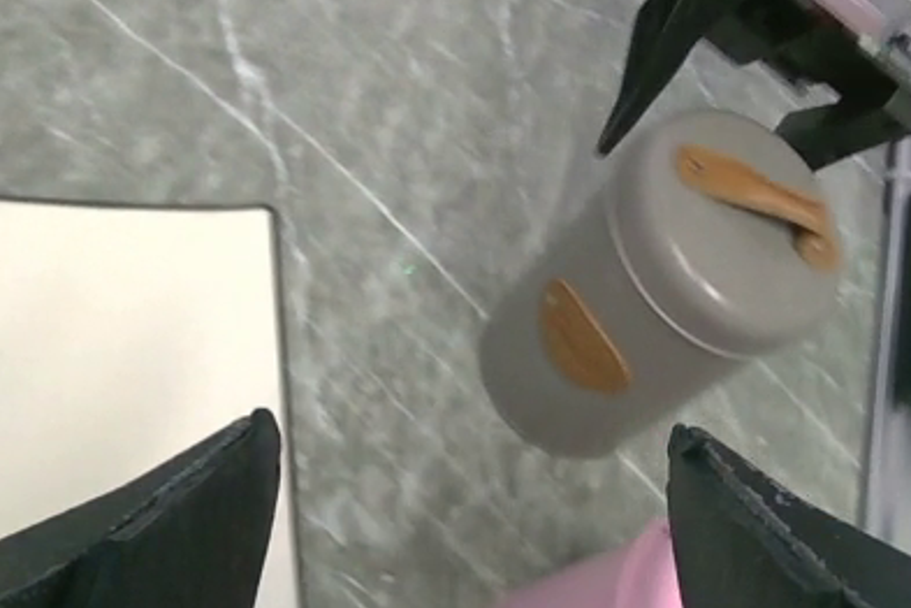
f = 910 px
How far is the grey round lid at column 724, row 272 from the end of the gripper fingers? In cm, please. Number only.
22.1

